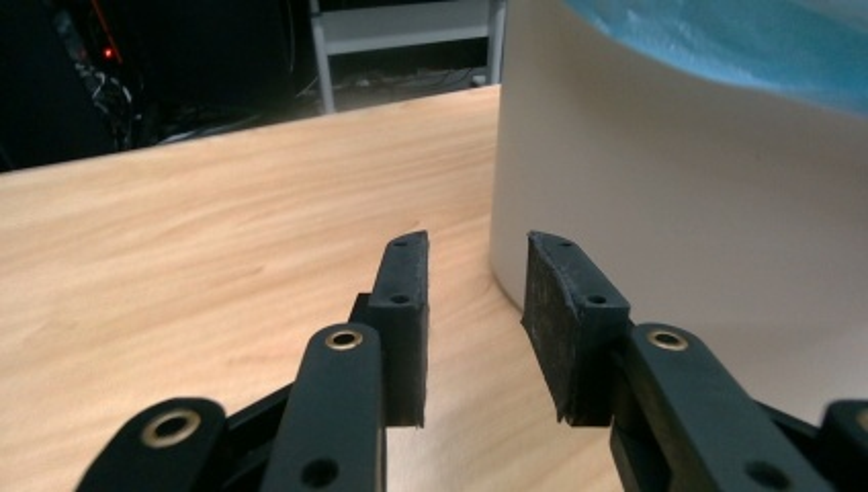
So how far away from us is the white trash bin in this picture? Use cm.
Looking through the camera, the white trash bin is about 13.2 centimetres away.
